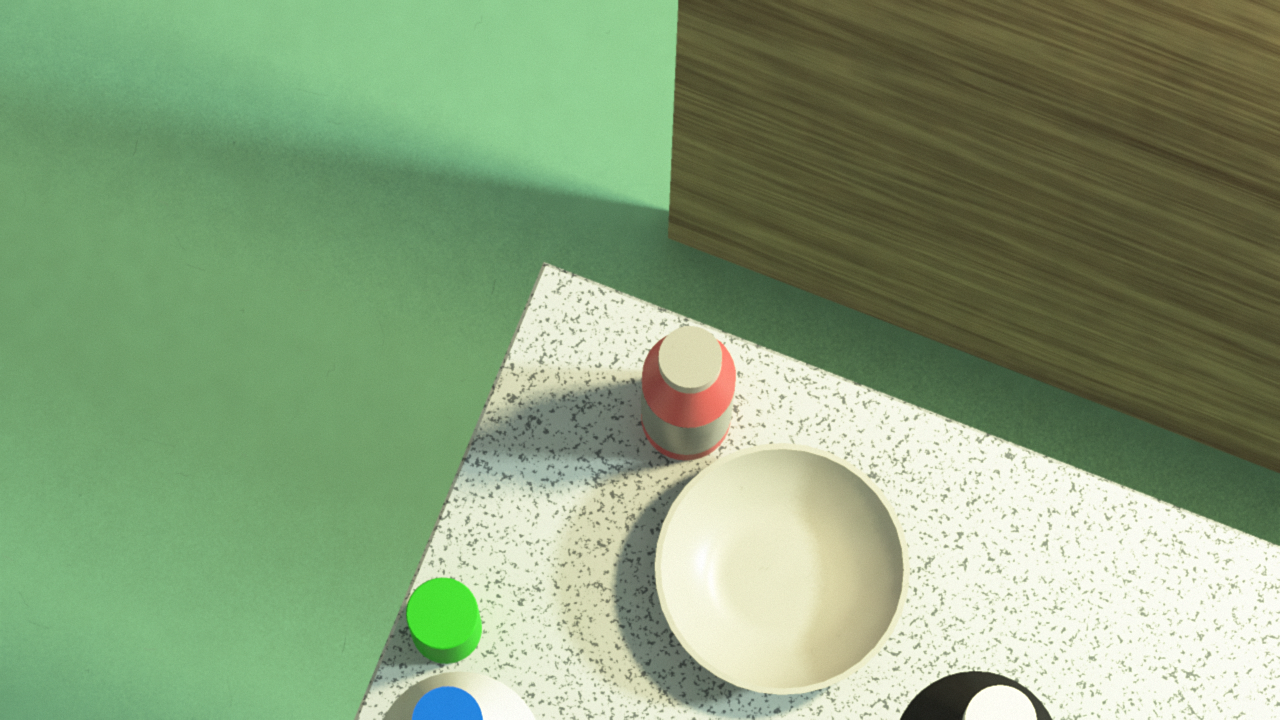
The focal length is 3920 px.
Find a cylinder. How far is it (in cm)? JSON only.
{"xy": [444, 620], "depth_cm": 191.2}
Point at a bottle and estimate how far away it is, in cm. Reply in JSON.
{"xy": [687, 393], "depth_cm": 186.7}
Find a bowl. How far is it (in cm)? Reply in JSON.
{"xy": [782, 568], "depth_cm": 196.4}
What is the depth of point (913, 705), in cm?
176.1
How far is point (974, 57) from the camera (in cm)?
215.1
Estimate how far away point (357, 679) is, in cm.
271.7
